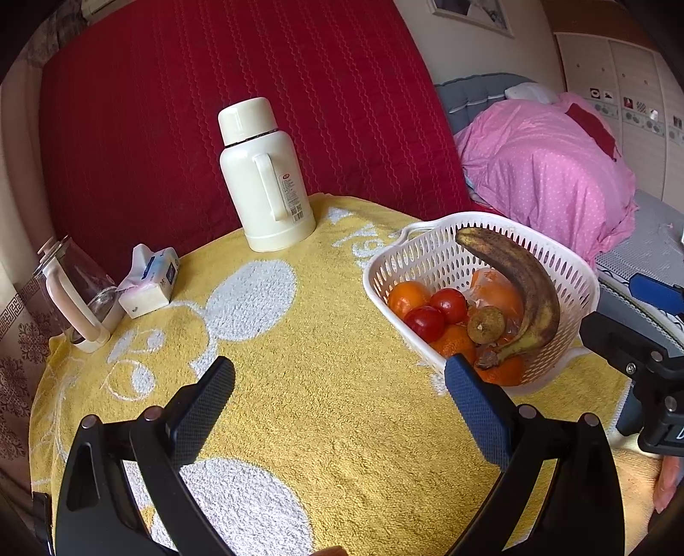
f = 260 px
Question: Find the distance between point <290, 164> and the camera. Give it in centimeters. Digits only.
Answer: 36.9

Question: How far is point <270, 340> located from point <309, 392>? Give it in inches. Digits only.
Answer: 3.1

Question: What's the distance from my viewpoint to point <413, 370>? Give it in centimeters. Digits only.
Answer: 20.0

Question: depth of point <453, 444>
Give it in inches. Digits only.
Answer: 5.6

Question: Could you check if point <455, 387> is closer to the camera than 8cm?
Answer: Nope

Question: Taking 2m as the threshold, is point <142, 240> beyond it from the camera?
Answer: Nope

